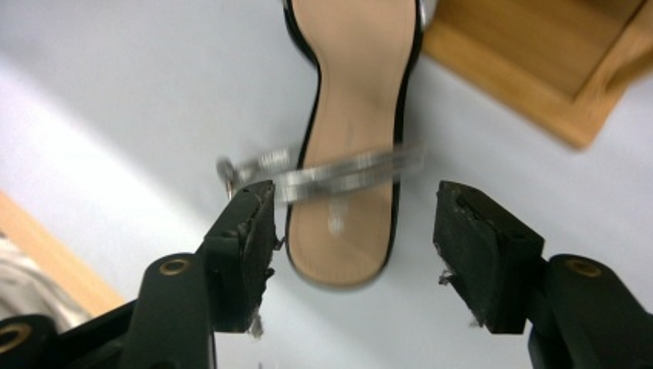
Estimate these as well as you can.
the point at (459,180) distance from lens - 20.5 cm
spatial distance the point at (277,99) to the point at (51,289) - 19.7 cm
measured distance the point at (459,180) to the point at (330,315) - 11.4 cm
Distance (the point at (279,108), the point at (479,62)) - 12.9 cm
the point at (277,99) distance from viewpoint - 22.2 cm
